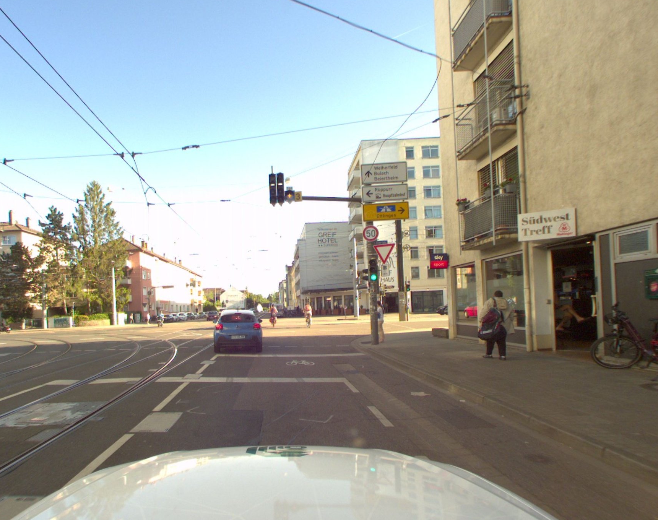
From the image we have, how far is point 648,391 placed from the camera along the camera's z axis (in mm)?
5700

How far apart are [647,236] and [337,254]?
193 ft

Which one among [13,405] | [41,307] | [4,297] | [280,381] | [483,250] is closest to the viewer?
[13,405]

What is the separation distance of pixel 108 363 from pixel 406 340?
10684 mm

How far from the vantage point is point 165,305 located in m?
69.8

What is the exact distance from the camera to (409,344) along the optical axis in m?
13.2

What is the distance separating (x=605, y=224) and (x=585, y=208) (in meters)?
0.60

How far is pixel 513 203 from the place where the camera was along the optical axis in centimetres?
1063

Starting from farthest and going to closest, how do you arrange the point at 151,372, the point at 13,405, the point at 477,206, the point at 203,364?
the point at 477,206, the point at 203,364, the point at 151,372, the point at 13,405

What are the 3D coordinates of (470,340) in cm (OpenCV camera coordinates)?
(457, 272, 1297)

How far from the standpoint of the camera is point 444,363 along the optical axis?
8.62 m

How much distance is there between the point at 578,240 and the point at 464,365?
3780 mm

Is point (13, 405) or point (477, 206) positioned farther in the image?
point (477, 206)

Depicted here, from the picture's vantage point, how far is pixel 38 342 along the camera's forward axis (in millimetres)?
20346

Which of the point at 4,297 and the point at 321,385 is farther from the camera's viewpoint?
the point at 4,297

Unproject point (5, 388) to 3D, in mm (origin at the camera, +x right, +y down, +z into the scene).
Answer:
(-6784, 2617, 6569)

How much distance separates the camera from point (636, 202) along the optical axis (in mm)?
7628

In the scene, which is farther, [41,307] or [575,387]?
[41,307]

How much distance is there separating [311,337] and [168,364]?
9.29 m

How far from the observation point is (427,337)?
1567cm

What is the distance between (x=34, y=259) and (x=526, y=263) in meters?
55.8

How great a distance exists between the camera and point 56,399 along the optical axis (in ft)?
18.5

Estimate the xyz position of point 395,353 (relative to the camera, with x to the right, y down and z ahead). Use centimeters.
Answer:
(181, 269, 1080)
